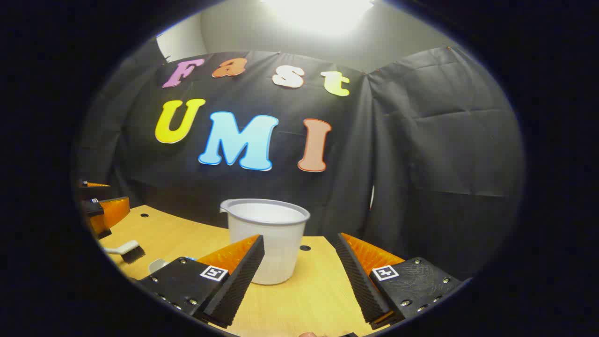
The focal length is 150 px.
<question>Is the spot at pixel [370, 148] in front of the spot at pixel [215, 158], as seen from the camera?
A: Yes
B: No</question>
<answer>B</answer>
<question>From where this photo was taken, how far away is the spot at pixel [177, 135]?
A: 10 inches
B: 22 inches</question>
<answer>B</answer>
<question>Distance, the spot at pixel [211, 112] to the spot at pixel [177, 135]?
A: 19 inches
B: 9 inches</question>
<answer>B</answer>
<question>How far is the spot at pixel [245, 88] from me, looking through this camera?
A: 13 inches
B: 25 inches
C: 3 inches
D: 6 inches</question>
<answer>B</answer>
<question>How far away from the viewer does the spot at pixel [211, 112] sit?
A: 12 inches
B: 48 inches
C: 97 inches
D: 24 inches</question>
<answer>D</answer>
<question>need distance the spot at pixel [184, 199] to the spot at pixel [370, 148]
A: 40 inches
B: 27 inches</question>
<answer>A</answer>
<question>Determine whether the spot at pixel [184, 199] is located at a distance greater than 54 inches from the camera.
A: No
B: Yes</question>
<answer>A</answer>
<question>What's the distance to the spot at pixel [323, 128] from the camera position?
A: 69 inches
B: 29 inches
C: 45 inches</question>
<answer>B</answer>
